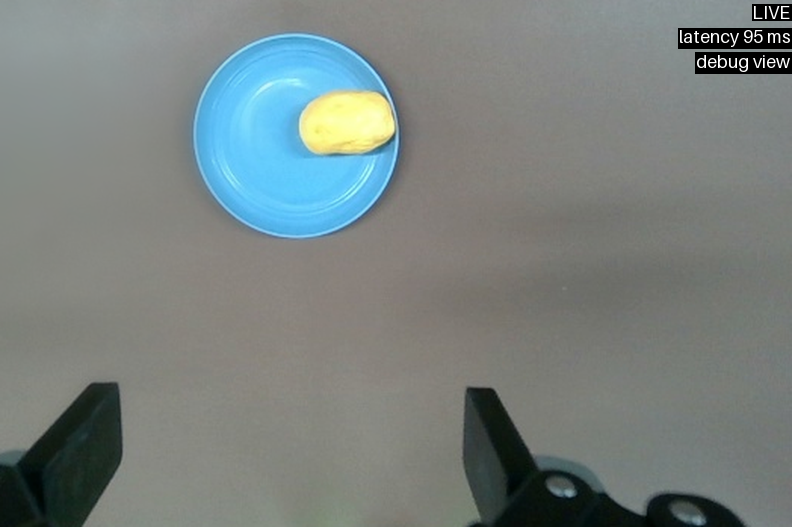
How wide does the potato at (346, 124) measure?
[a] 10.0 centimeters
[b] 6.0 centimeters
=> [b] 6.0 centimeters
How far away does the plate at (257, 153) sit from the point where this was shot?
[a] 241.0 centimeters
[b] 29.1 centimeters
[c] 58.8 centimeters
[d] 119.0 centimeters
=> [c] 58.8 centimeters
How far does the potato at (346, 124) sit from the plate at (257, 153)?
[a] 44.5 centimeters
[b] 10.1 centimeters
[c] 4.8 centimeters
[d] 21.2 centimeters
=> [b] 10.1 centimeters
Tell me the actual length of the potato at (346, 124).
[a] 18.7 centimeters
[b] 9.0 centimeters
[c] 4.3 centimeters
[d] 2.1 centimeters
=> [b] 9.0 centimeters
